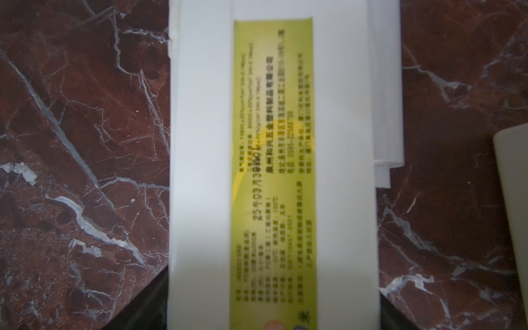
Please state the horizontal and vertical adjustment that aligns the gripper's axis with the yellow-green label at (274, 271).
(1) right 0.01 m, then up 0.03 m
(2) right 0.01 m, then down 0.03 m
1
